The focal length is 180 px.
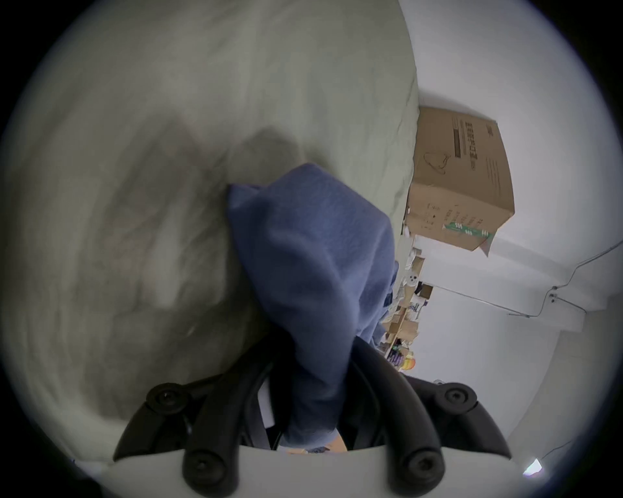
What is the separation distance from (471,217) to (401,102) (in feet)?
2.266

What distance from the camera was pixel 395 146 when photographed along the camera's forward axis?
229mm

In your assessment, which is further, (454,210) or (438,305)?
(438,305)

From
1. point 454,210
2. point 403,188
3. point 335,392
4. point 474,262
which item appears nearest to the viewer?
point 335,392

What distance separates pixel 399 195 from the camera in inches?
14.56

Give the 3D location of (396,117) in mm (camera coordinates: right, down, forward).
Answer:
(122, -190, 202)

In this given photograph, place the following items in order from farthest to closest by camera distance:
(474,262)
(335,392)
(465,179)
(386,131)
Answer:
(474,262), (465,179), (386,131), (335,392)

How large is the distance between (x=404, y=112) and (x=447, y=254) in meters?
2.564

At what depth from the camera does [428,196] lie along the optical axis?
2.173ft

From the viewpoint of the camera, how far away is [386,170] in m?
0.209

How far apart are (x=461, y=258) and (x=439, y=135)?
7.012ft

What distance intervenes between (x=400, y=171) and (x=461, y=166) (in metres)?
0.552

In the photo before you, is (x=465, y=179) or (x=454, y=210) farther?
(x=454, y=210)

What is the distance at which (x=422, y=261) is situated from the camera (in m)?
1.570

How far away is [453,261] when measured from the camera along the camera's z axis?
2.100 m

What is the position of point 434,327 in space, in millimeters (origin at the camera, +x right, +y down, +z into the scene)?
(1643, 1045, 1982)

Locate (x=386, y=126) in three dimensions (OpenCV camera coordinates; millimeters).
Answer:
(86, -141, 169)

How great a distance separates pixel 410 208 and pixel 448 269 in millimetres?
1962

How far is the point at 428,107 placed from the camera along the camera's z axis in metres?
0.690

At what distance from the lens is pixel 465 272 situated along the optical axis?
194.5 centimetres

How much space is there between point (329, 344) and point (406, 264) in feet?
2.614

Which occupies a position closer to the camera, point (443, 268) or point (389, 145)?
point (389, 145)

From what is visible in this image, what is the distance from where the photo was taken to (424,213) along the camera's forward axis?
31.07 inches
